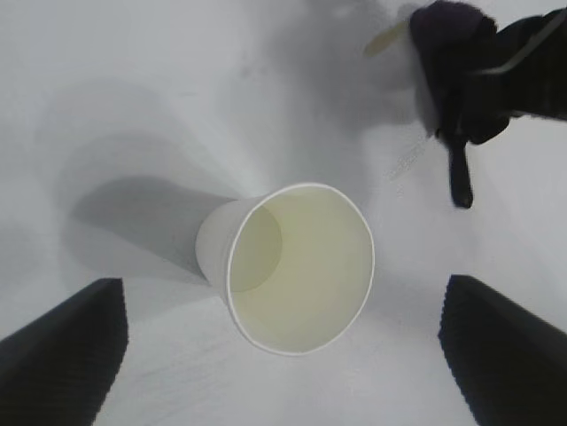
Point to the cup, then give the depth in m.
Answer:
(297, 267), 0.242 m

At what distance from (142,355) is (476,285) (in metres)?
0.170

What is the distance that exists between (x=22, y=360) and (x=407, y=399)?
0.276 m

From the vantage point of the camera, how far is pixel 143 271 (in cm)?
22.3

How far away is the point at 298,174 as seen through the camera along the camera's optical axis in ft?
0.859

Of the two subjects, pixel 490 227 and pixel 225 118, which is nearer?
pixel 225 118

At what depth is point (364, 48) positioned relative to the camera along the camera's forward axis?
0.923 ft

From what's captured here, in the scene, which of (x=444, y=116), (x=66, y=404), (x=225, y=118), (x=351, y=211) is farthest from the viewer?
(x=444, y=116)

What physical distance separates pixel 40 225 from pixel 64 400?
13.0 centimetres

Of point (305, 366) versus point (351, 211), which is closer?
point (351, 211)

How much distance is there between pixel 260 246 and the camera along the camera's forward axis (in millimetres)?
252

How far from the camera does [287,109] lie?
0.845 feet

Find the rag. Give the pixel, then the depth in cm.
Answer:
(452, 80), 28.4 cm

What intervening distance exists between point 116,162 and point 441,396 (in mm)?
261

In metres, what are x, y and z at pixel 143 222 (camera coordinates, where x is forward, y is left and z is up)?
(0.223, 0.070, -0.010)

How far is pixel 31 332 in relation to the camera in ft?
0.296

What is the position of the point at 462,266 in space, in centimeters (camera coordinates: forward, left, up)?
(32.5, -12.2, -4.6)

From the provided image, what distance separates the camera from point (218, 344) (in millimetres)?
241

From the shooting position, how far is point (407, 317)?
30.2 cm
